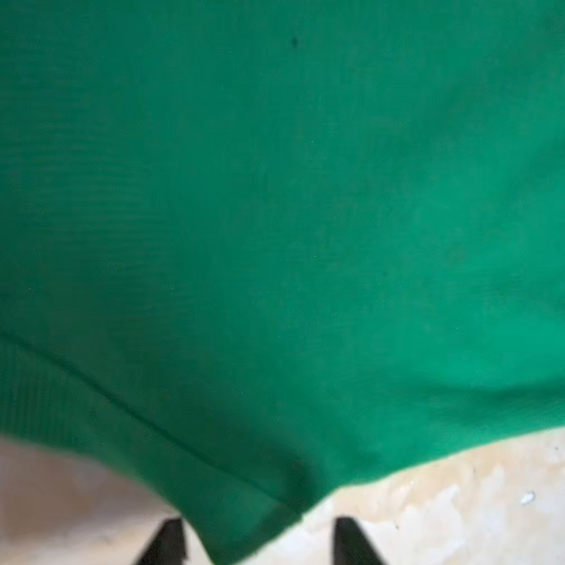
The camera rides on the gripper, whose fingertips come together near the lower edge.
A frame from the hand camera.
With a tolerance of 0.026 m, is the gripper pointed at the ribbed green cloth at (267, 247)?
Nope
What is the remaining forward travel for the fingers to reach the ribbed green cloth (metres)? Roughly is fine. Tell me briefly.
About 0.03 m along the axis.
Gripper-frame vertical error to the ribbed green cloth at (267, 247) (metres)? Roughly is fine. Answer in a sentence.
Go 0.06 m up.
